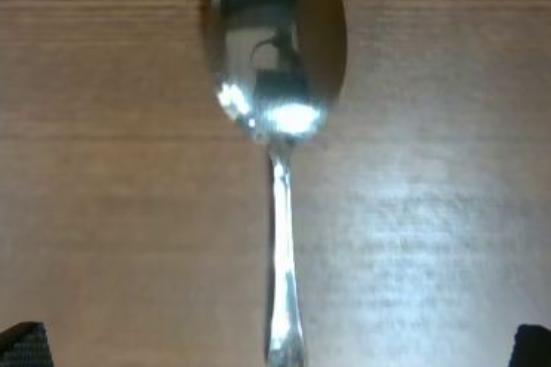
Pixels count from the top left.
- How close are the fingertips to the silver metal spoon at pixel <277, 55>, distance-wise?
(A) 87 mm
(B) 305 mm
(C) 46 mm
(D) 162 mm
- A
